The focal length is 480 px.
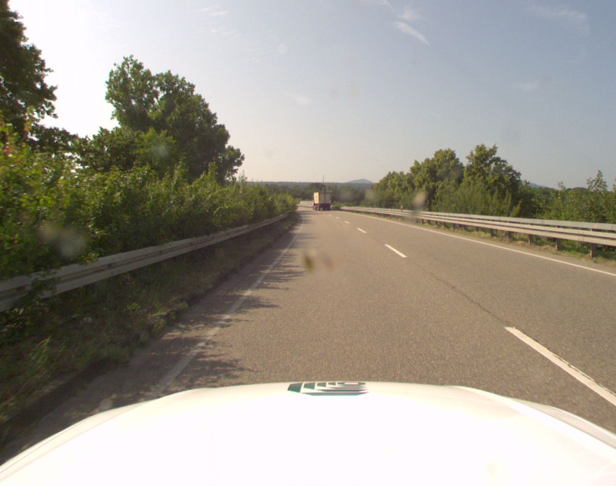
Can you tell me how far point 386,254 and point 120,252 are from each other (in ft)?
27.8

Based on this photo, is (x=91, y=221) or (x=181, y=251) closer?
(x=91, y=221)

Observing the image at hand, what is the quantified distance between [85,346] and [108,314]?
1.49m

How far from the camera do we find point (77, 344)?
4.82 m

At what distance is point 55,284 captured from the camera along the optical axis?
488 centimetres

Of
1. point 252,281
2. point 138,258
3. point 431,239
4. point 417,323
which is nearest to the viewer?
point 417,323

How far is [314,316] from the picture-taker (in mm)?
6607

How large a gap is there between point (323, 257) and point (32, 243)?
960 cm

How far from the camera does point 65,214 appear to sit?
16.0 ft

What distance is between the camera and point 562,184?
20785 millimetres

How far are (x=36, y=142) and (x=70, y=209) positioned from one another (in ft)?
81.7

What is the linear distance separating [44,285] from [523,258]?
11.1 metres

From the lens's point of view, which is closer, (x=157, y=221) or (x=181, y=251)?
(x=157, y=221)

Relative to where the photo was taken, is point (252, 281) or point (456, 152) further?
point (456, 152)

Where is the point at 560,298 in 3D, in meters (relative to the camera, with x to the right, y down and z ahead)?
(3.87, 0.82, 7.26)

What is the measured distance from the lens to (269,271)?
11143 millimetres

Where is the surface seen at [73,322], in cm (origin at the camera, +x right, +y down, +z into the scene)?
(-262, 87, 552)

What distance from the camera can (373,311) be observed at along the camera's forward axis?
6.85m

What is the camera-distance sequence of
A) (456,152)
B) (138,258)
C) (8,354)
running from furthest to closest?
(456,152) > (138,258) > (8,354)

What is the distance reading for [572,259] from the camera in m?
11.9

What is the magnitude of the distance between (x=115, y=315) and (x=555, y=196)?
63.9 feet

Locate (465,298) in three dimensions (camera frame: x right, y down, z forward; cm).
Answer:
(244, 83, 736)

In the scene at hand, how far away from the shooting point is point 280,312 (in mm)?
6844
